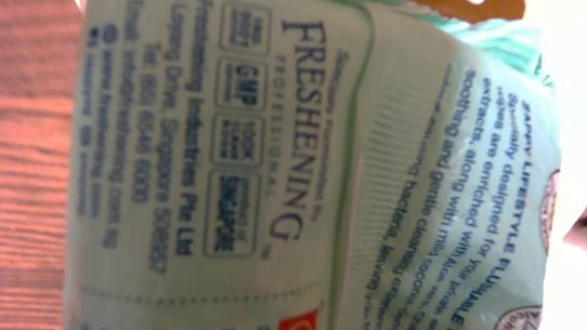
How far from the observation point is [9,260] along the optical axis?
5.76 inches

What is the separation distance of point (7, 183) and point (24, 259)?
3.4cm

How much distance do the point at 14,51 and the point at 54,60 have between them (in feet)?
0.04

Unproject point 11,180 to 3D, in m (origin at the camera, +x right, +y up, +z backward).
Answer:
(-0.110, -0.006, -0.136)

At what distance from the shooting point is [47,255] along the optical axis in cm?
14.6

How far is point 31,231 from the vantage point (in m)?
0.14

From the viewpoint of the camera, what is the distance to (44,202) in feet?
0.46

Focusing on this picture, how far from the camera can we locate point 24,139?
131 millimetres

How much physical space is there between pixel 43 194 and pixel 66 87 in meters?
0.04

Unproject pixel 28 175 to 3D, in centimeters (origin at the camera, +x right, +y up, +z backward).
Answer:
(-10.3, -0.4, -13.6)

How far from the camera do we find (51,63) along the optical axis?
0.406ft

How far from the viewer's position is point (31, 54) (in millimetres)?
123

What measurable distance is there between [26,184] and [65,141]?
0.03 metres

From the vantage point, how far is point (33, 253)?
145 mm

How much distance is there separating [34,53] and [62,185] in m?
0.05

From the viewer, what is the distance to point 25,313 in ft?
0.51

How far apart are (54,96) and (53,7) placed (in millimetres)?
30

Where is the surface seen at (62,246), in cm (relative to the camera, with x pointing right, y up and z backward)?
(-9.6, -3.4, -14.5)
